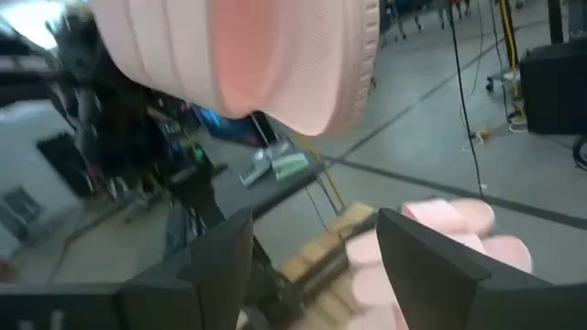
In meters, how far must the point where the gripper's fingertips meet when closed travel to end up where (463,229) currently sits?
0.442

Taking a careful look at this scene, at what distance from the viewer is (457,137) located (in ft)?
8.839

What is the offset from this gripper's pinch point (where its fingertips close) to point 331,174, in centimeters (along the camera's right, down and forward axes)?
(43.6, 6.6, 312.7)

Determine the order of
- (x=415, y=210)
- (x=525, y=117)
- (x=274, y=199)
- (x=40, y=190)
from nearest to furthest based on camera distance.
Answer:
(x=415, y=210) → (x=274, y=199) → (x=525, y=117) → (x=40, y=190)

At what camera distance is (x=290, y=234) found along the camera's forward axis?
260.3cm

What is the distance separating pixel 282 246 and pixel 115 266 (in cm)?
227.0

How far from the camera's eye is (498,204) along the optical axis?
184.7 centimetres

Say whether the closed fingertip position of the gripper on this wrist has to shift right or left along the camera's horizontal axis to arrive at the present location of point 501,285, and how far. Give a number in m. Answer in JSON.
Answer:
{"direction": "right", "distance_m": 0.029}

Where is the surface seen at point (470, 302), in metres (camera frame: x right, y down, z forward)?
(0.037, 0.028, 0.060)

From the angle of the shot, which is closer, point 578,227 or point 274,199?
point 274,199

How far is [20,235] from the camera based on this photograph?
15.339 ft

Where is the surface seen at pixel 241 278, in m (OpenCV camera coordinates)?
(-0.014, 0.033, 0.087)

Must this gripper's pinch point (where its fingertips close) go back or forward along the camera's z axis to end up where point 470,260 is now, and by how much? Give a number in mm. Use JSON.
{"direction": "back", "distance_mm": 42}

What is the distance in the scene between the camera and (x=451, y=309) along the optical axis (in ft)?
0.217

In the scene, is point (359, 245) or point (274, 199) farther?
point (274, 199)

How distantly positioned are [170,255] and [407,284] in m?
1.099

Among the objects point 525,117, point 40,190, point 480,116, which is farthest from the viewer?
point 40,190

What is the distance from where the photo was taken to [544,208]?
5.507 feet

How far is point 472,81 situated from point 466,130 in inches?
47.04

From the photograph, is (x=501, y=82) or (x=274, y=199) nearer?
(x=274, y=199)

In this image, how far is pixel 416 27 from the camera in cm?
589.9

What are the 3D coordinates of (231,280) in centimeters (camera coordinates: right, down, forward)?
(-1.5, 3.0, 7.8)

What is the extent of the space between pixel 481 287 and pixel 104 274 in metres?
4.206

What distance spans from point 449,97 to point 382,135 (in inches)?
35.87

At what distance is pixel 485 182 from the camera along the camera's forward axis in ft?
6.740

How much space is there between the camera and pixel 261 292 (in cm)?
66.1

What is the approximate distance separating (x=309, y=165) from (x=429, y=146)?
2158mm
